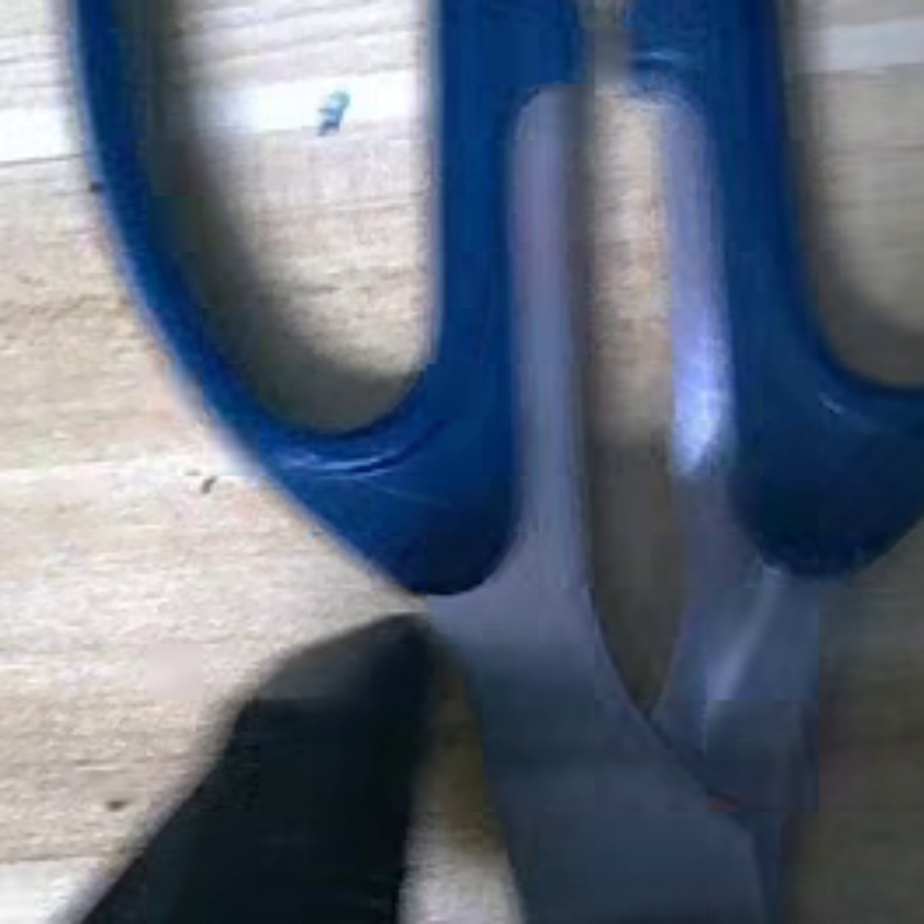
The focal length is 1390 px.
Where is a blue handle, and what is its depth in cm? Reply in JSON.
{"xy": [421, 488], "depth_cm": 10.2}
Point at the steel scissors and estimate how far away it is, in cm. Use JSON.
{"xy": [645, 820], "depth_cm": 9.9}
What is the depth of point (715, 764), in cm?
10.1
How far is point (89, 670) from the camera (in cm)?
11.1
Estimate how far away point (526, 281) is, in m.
0.10
